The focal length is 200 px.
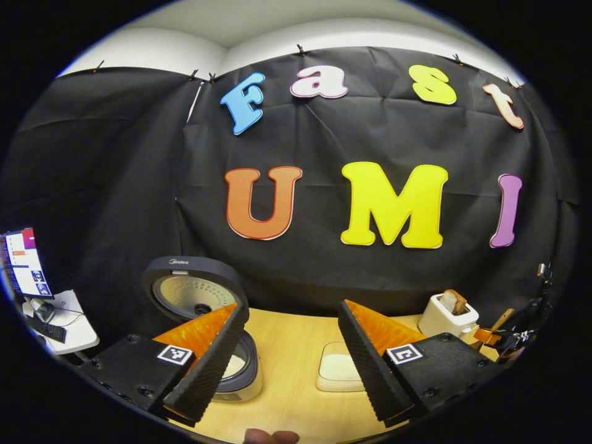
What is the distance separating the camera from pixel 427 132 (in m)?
0.431

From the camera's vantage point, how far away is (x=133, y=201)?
645 mm

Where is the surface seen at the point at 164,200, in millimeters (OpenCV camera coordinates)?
(-614, -119, 765)

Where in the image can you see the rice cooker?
[238,370]

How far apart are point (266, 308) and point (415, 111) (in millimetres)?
976

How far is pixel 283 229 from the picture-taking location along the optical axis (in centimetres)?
66.4

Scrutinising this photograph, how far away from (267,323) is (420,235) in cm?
60.6

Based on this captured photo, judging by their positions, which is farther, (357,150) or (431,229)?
(357,150)

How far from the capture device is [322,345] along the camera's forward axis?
19.34 inches

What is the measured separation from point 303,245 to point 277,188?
243 millimetres

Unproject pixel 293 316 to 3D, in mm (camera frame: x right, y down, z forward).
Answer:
(-8, 407, 667)

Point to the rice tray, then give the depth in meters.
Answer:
[337, 370], 0.340 meters

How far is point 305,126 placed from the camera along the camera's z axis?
61.3cm

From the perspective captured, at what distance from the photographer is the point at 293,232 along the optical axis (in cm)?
65.1

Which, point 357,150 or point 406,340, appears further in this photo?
point 357,150

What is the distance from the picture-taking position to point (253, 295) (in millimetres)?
717

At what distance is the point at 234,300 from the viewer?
0.356 meters

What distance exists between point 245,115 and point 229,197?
0.413 metres

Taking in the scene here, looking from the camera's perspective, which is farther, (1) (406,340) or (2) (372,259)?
(2) (372,259)
